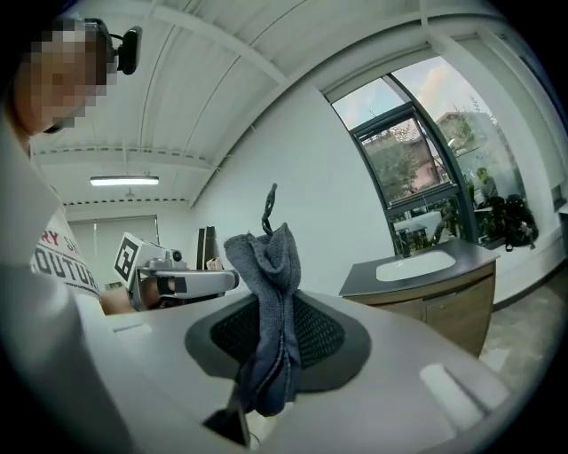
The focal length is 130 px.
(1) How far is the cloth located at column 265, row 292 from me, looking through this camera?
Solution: 9 cm.
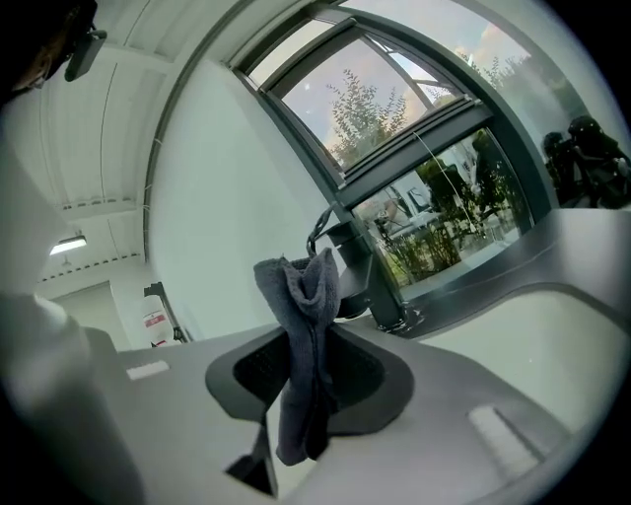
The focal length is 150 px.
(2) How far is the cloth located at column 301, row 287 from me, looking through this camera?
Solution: 9 cm.
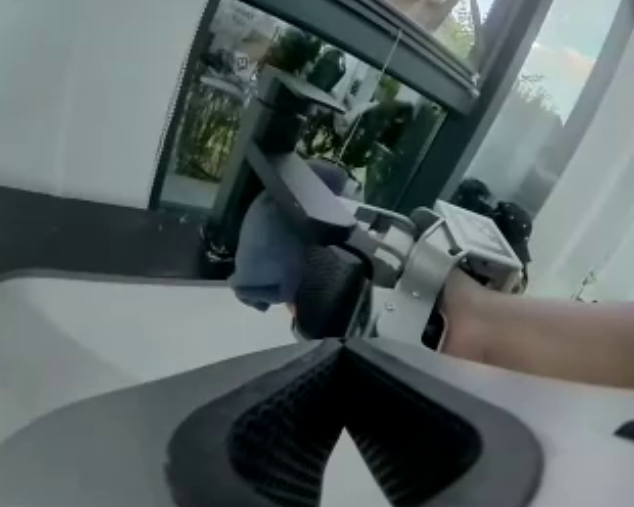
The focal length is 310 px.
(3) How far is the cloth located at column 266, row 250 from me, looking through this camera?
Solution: 22 cm.
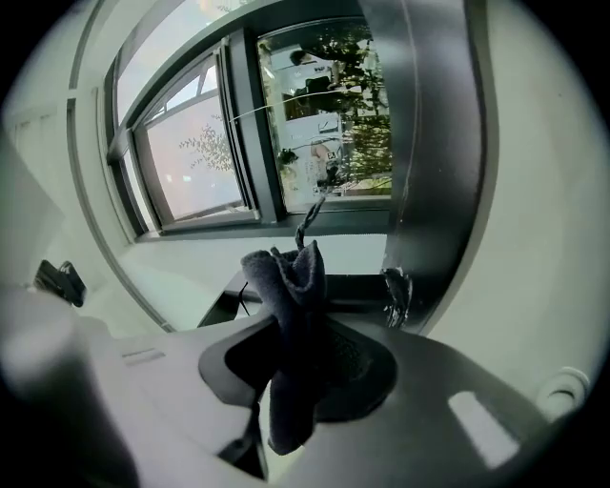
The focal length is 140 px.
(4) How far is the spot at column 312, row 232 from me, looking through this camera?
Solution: 45 cm.
